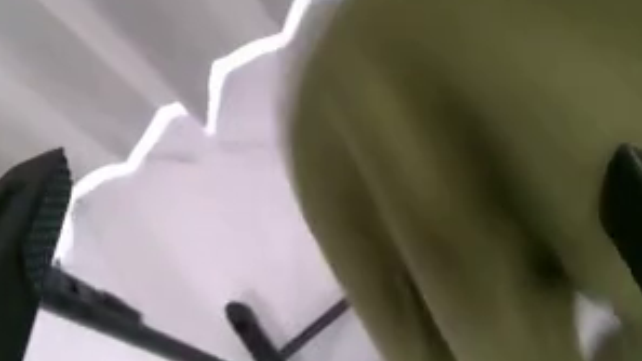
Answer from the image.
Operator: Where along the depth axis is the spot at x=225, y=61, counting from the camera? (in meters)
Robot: Maybe 1.423 meters.
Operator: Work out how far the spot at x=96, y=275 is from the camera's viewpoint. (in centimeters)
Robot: 133.0 centimeters from the camera.
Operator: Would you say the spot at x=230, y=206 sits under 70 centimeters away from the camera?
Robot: Nope.
